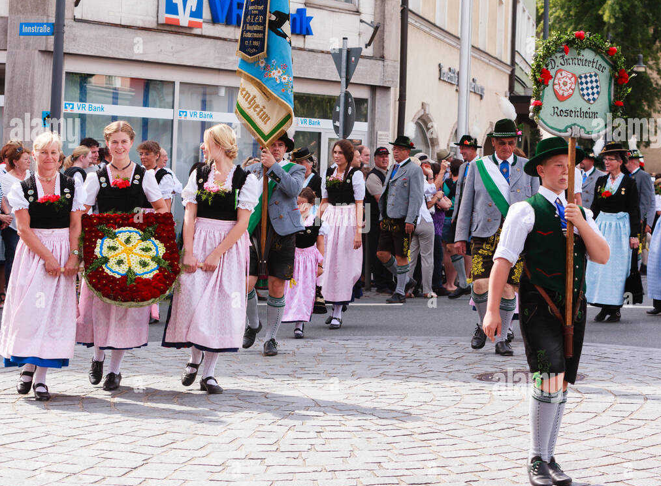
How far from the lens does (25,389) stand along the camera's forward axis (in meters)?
7.84

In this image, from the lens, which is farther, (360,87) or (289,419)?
(360,87)

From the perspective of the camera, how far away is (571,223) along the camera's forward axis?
5445 millimetres

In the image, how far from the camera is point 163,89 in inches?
776

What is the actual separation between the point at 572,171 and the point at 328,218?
758 cm

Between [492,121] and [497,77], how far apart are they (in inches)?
61.5

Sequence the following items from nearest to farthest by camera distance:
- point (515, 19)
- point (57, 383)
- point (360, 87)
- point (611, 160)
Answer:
1. point (57, 383)
2. point (611, 160)
3. point (360, 87)
4. point (515, 19)

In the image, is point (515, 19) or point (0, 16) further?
point (515, 19)

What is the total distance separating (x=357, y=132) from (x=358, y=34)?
199 cm

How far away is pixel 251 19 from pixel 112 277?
11.6 ft

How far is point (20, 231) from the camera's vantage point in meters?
7.70

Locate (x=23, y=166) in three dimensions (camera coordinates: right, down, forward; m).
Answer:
(-3.66, -0.91, 13.28)

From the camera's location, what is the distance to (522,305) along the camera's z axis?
5.68m

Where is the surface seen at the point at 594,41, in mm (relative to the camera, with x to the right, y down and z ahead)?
(1998, -1527, 8426)

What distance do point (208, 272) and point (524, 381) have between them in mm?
2646

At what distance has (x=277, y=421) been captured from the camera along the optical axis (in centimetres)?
701

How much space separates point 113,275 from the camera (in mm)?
7736

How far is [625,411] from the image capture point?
24.4ft

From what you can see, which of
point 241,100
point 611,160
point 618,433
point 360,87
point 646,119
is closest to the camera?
point 618,433

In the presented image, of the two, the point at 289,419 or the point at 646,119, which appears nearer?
the point at 289,419

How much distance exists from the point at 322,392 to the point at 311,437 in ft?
5.18

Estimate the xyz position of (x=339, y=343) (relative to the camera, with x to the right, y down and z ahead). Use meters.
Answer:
(0.09, 0.99, 10.93)

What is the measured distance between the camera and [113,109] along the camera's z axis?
18897 mm
